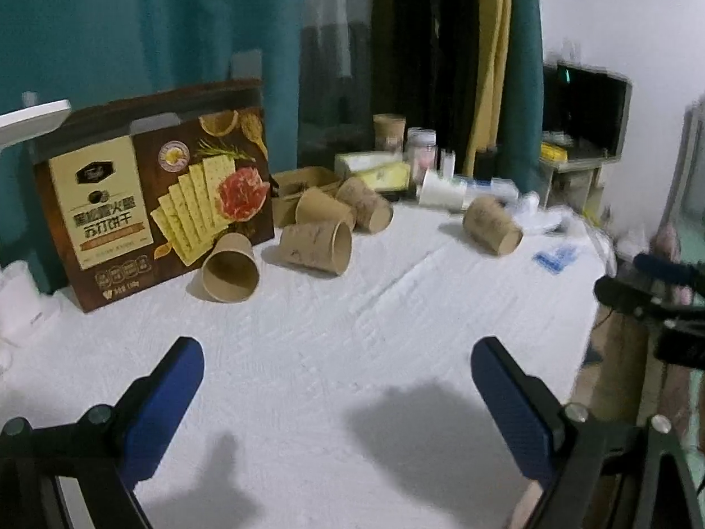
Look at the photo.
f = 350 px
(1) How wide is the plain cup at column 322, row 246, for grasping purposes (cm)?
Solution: approximately 6.3 cm
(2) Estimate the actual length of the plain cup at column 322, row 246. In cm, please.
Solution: approximately 10.3 cm
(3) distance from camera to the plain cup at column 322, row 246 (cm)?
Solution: approximately 45.1 cm
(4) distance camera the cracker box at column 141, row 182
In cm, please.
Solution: approximately 38.7 cm
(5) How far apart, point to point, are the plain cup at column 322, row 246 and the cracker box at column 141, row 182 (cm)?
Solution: approximately 25.2 cm
